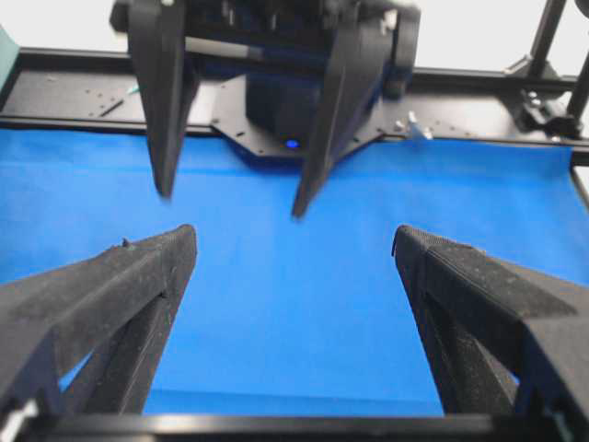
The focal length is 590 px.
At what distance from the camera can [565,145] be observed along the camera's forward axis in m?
0.69

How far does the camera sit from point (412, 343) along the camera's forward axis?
490mm

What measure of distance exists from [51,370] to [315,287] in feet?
1.47

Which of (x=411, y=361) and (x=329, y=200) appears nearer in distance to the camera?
(x=411, y=361)

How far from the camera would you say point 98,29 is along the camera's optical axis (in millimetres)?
907

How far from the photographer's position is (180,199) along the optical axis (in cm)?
61.2

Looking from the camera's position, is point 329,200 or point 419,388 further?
point 329,200

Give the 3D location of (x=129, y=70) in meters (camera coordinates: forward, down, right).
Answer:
(0.814, -0.204, -0.216)

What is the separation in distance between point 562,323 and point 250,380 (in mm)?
391

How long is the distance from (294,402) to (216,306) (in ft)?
0.37

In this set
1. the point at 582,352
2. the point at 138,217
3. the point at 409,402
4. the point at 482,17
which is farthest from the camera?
the point at 482,17

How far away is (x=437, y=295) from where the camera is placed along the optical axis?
0.13 m

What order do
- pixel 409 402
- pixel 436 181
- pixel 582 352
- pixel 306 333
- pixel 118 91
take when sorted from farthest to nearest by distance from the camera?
1. pixel 118 91
2. pixel 436 181
3. pixel 306 333
4. pixel 409 402
5. pixel 582 352

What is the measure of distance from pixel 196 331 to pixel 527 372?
42.3 cm

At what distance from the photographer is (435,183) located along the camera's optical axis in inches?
25.36

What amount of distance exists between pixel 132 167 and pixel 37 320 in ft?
1.87

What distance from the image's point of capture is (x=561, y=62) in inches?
33.70

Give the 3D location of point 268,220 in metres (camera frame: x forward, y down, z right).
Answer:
(0.592, 0.004, -0.016)

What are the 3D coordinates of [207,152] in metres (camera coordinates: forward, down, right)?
(0.662, -0.073, -0.087)

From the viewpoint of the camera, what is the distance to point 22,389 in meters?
0.09

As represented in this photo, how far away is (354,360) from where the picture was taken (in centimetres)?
47.5

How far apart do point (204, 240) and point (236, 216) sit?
45 mm
